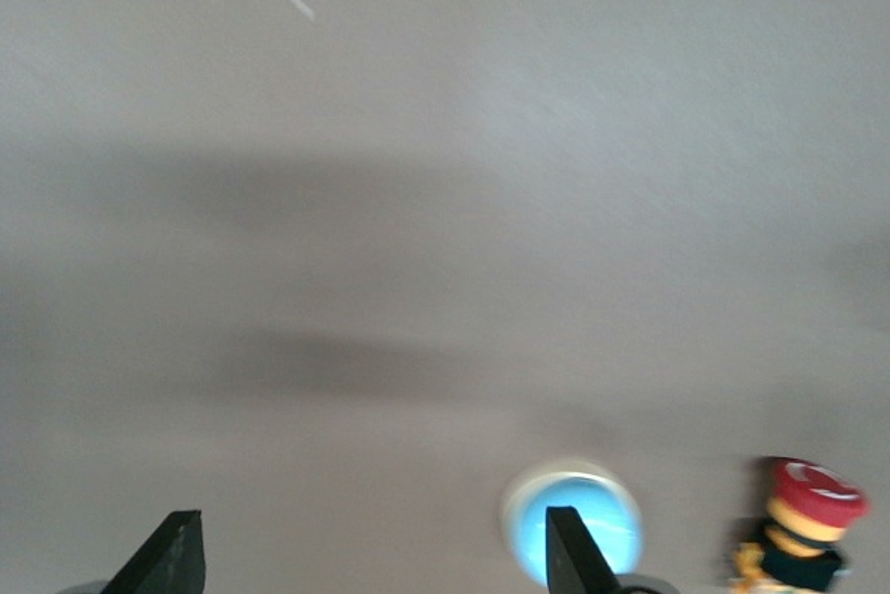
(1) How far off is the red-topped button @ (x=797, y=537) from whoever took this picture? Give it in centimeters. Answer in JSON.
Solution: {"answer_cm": 27.1}
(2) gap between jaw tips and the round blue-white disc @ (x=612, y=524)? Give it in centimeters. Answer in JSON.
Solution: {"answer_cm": 15.5}
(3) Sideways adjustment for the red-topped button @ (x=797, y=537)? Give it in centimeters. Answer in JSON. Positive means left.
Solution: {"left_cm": -19.3}
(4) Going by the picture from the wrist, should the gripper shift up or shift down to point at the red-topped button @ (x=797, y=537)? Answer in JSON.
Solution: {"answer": "down"}
